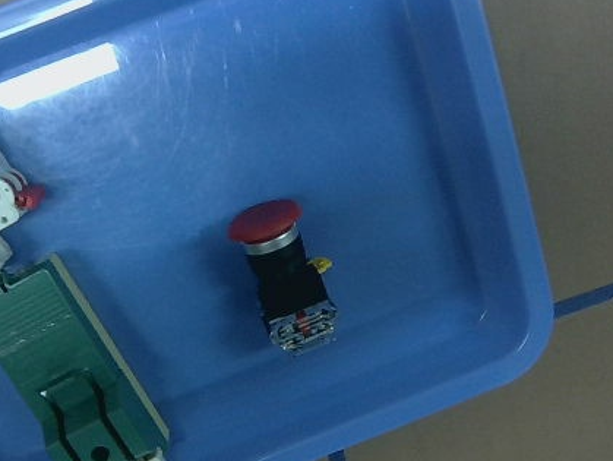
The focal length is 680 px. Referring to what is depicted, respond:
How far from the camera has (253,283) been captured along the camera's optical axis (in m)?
0.362

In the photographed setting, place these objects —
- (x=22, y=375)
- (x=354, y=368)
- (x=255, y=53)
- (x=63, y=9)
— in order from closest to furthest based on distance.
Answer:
(x=63, y=9) < (x=22, y=375) < (x=255, y=53) < (x=354, y=368)

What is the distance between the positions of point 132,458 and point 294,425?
0.091 meters

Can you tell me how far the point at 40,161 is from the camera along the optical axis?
1.065 feet

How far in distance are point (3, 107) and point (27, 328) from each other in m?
0.105

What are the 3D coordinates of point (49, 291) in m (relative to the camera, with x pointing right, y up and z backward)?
(-0.121, -0.029, -0.310)

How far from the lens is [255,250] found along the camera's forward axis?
0.323 meters

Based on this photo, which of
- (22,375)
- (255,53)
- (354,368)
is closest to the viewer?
(22,375)

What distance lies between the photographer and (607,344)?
421 millimetres

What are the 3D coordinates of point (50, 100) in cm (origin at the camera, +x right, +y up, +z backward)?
(-12.2, 6.2, -32.0)

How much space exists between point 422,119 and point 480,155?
0.036 meters

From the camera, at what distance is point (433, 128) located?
0.365 metres

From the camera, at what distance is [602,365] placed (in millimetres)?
423

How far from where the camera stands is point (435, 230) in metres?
0.378

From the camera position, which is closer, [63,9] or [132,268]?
[63,9]

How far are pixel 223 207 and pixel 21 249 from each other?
0.103 m

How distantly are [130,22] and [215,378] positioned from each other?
7.45 inches

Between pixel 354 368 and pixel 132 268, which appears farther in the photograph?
pixel 354 368

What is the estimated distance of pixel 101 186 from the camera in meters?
0.334

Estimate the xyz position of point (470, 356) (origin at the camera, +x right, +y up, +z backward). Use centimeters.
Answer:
(9.1, -7.0, -38.0)

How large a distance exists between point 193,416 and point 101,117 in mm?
168

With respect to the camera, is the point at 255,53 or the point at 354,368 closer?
the point at 255,53

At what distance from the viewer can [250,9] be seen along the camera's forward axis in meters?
0.334
